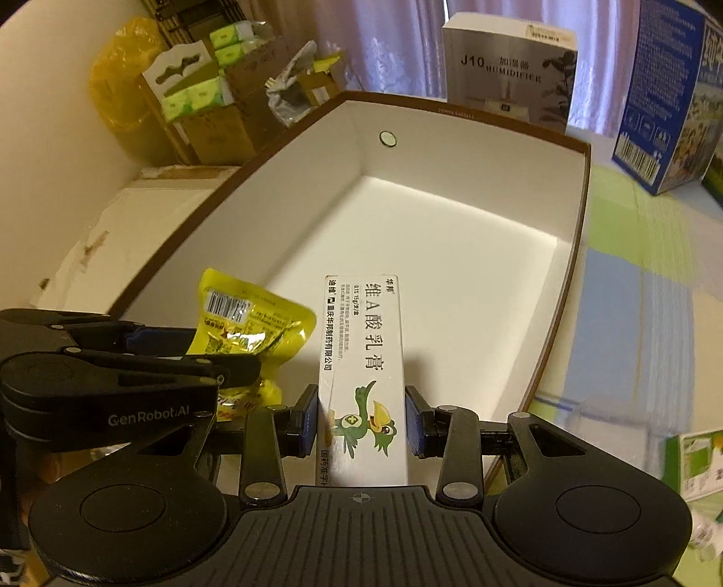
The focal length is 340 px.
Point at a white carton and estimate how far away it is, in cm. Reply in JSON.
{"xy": [362, 435], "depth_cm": 11.9}
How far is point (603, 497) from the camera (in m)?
0.05
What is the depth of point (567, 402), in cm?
21.6
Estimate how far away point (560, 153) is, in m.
0.22
